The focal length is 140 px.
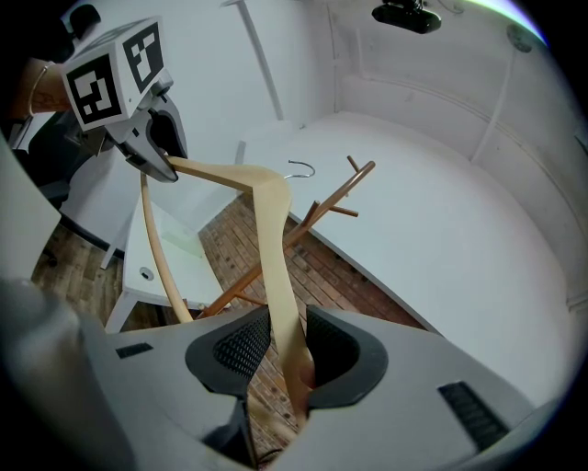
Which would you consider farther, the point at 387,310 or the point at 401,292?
the point at 387,310

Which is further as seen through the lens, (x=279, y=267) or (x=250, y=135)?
(x=250, y=135)

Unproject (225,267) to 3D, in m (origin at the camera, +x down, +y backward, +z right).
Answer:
(0.217, -0.889, -0.470)

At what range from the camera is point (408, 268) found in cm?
52.0

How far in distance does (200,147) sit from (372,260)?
4.533ft

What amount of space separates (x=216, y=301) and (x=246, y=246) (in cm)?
60.8

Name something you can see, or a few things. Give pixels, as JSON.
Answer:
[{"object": "rack", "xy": [322, 207]}, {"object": "hanger", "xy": [274, 258]}]

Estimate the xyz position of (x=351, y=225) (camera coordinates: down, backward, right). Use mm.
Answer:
(-51, -683, 297)

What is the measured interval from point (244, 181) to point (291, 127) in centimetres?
153.1

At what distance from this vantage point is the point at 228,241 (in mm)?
993

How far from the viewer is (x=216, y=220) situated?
114.4 cm

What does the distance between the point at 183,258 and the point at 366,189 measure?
1.150 metres

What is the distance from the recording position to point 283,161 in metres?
1.079

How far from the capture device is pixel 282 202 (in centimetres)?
13.3

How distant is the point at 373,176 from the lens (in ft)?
2.635

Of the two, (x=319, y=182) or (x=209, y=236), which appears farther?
(x=209, y=236)

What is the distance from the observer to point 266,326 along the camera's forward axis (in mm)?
95

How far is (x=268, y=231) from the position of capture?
0.398 feet
